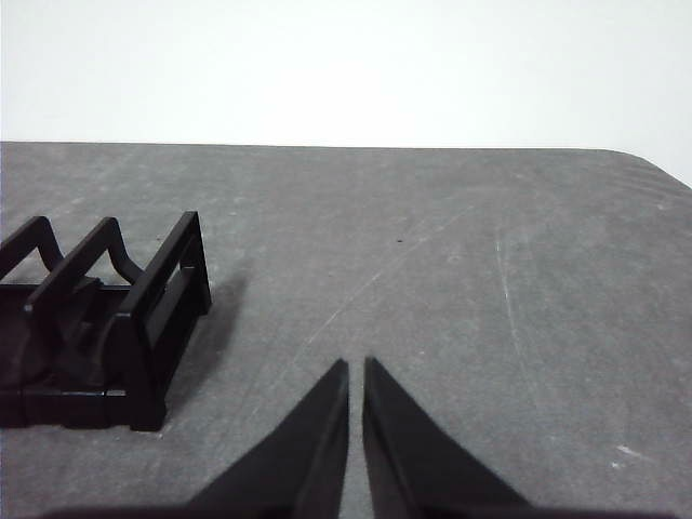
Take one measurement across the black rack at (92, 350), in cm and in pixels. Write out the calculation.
Real span ≈ 13.0 cm
Edge pixels: (105, 218), (105, 426)
Span in the image = 426 - 218 = 208 px
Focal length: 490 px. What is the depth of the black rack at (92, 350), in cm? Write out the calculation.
Depth = focal length × real span / span in the image = 490 × 13.0 / 208 = 30.6 cm
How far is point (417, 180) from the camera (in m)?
0.614
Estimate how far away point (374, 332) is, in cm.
34.8
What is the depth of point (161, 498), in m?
0.235
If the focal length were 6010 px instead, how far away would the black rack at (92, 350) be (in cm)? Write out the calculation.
Depth = focal length × real span / span in the image = 6010 × 13.0 / 208 = 375.6 cm
